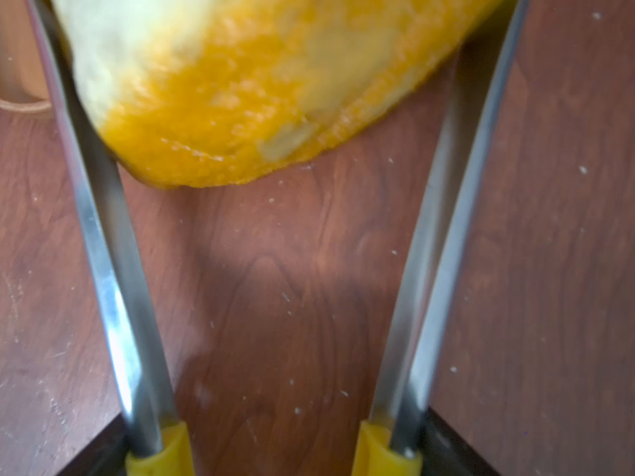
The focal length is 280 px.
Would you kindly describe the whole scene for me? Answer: Two metal gripper arms with yellow pieces at their lower ends reach up over a reddish-brown, wood-grained surface with small specks on it. A glossy orange-yellow and cream object is between them at the top, and part of a brownish item with a rim shows in the upper left corner.
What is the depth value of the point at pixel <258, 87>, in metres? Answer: Maybe 0.059 metres.
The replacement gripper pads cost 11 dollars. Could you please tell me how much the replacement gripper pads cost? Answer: The replacement gripper pads cost 11 dollars.
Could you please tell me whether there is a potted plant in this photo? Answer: No, there is no potted plant in this photo.
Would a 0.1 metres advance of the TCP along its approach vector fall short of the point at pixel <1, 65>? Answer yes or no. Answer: no
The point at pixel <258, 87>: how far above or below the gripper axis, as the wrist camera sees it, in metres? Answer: The point at pixel <258, 87> is 0.089 metres up.
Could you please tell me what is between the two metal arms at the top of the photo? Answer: A shiny, rounded object in orange-yellow and pale cream is between the two metal arms.
